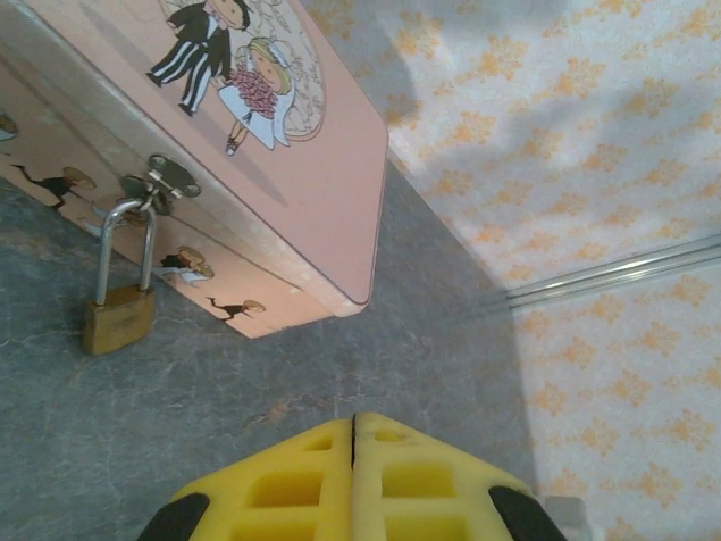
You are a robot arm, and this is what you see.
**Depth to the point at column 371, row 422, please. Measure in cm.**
8.6 centimeters

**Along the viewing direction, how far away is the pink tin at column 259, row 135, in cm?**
21.0 centimeters

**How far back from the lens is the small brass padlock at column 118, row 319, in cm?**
19.4 centimeters

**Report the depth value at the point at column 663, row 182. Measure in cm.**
63.0 centimeters

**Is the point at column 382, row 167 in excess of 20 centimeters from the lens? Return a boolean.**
True

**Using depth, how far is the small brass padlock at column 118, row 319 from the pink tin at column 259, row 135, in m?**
0.105 meters

